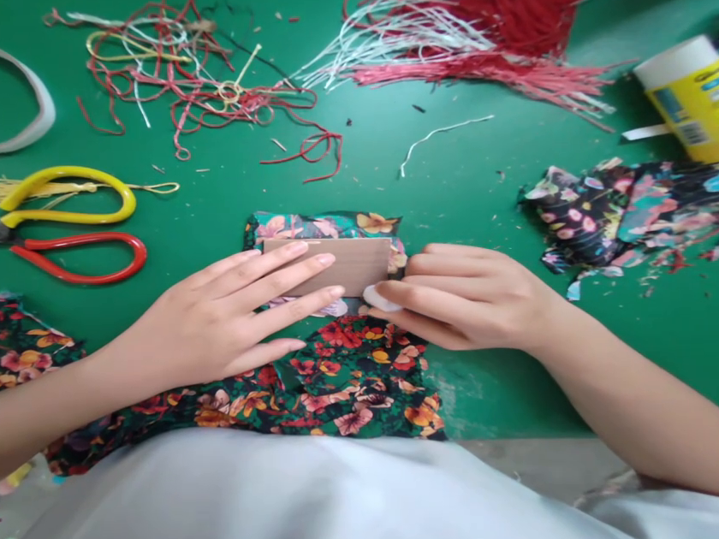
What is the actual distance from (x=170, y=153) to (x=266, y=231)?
91 mm

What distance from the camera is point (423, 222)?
212 mm

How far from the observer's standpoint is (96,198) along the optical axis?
138mm

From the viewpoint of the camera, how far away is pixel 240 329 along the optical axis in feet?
0.495

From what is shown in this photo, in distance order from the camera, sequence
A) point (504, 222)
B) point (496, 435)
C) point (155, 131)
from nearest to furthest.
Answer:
point (155, 131), point (504, 222), point (496, 435)

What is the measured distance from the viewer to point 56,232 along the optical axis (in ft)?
0.430

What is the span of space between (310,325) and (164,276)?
0.393ft

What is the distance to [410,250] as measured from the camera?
21.4cm

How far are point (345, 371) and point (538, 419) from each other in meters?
0.182

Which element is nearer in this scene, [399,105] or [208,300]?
[208,300]

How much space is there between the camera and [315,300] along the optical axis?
0.601 feet

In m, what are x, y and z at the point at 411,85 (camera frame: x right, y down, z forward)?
(0.029, -0.150, 0.187)

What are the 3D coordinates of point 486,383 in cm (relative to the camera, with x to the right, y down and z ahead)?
(9.3, 12.0, 26.3)

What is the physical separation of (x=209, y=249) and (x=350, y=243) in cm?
9.9

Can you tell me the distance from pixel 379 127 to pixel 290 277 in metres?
0.138

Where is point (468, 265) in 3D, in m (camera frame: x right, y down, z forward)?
(0.057, -0.003, 0.184)

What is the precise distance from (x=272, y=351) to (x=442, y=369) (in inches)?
5.47

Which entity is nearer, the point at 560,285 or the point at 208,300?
the point at 208,300

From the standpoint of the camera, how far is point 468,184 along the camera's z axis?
0.706 feet

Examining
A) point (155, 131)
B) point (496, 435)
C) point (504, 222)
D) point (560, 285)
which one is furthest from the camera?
point (496, 435)

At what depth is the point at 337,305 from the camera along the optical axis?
8.14 inches

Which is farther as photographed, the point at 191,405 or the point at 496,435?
the point at 496,435

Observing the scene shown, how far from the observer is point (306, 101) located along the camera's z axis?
0.166 m
